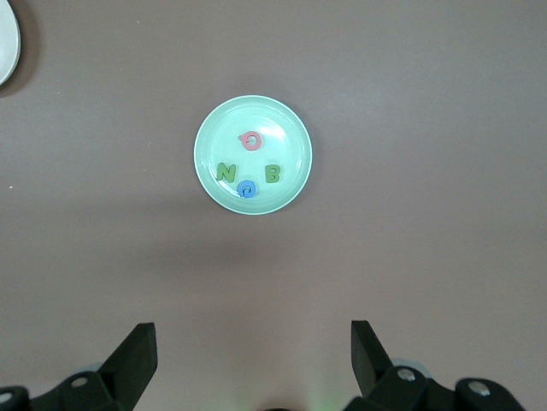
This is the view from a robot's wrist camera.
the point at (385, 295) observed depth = 62.1 cm
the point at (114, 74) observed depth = 55.9 cm
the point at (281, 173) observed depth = 57.8 cm
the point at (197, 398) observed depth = 67.3 cm
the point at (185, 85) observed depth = 56.0 cm
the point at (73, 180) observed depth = 59.4 cm
